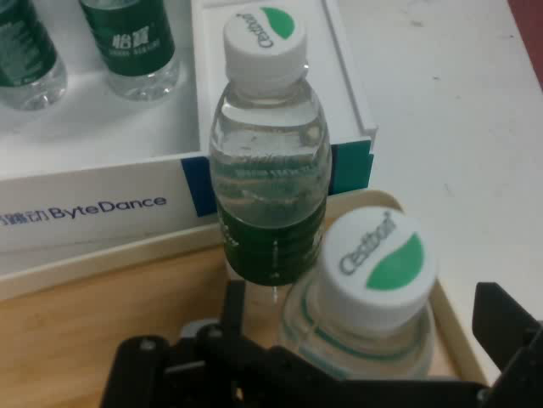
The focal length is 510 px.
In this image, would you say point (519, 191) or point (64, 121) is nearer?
point (519, 191)

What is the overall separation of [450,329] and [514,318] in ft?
0.532

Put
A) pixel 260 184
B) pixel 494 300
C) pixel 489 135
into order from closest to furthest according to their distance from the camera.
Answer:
pixel 494 300 < pixel 260 184 < pixel 489 135

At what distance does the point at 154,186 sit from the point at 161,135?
0.108 meters

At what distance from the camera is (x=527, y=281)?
0.331 m

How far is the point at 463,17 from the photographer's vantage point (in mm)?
480

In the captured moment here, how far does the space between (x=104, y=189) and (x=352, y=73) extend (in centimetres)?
17.4

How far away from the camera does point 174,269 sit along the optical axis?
0.342 m

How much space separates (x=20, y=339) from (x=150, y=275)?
8.5 cm

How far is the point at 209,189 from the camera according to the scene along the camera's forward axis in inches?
13.08

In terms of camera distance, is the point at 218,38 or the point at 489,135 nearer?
the point at 218,38

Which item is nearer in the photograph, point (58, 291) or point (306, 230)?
point (306, 230)

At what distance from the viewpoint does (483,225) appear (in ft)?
1.166

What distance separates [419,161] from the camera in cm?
39.0

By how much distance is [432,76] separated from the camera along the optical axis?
1.445 ft

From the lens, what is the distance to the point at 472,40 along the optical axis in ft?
1.519

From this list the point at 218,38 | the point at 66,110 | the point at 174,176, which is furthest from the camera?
the point at 66,110

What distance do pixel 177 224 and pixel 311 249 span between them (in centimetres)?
11.7

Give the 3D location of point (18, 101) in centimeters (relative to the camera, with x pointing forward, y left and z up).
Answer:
(43.0, 21.1, 8.5)

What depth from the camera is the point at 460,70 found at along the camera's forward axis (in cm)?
44.3

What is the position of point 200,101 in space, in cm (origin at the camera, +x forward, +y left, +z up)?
(33.3, 4.6, 6.6)

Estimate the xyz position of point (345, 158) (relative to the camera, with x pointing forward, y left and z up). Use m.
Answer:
(0.319, -0.046, 0.028)

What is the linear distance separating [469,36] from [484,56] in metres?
0.028
